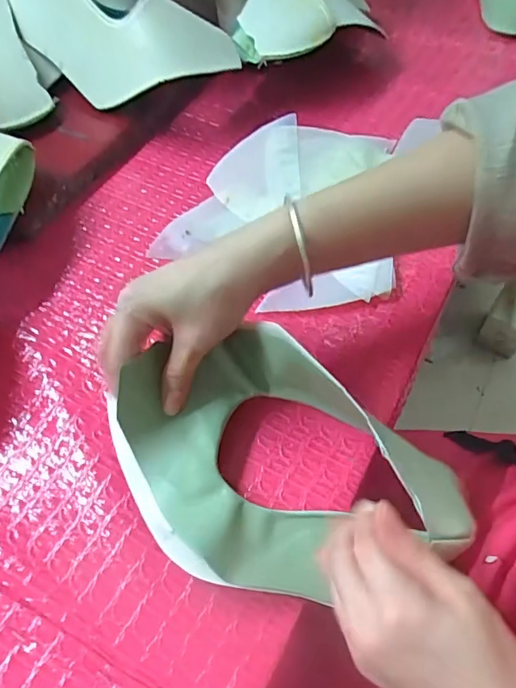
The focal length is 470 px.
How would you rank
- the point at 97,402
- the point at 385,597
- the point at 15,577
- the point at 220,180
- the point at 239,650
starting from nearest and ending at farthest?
the point at 385,597 → the point at 239,650 → the point at 15,577 → the point at 97,402 → the point at 220,180

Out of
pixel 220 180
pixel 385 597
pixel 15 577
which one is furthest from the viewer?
pixel 220 180

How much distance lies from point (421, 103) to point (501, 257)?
0.303 meters

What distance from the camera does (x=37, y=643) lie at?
242 millimetres

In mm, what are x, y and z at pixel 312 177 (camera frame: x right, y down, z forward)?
(51, -147, 457)

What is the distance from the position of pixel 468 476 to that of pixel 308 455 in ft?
0.763

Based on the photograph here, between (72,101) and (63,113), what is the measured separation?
0.051 feet

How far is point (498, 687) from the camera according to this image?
0.171m

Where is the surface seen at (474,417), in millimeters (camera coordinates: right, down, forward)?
(613, 216, 1302)

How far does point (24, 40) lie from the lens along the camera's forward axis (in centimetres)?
52.5

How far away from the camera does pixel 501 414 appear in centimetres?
128.1

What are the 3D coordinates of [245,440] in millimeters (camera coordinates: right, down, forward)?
(-8, 67, 311)

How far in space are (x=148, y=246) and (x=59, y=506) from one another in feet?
0.754

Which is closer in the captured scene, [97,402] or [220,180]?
[97,402]

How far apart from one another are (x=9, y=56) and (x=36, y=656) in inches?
20.39

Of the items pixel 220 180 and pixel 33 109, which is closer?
pixel 220 180

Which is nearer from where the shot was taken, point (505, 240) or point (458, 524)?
point (458, 524)

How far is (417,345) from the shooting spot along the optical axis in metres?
0.354

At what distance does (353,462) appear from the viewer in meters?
0.301

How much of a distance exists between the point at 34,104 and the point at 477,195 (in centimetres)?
42.2

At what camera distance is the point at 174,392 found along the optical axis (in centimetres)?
28.7

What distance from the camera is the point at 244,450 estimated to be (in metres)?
0.308

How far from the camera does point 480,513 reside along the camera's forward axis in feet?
1.326
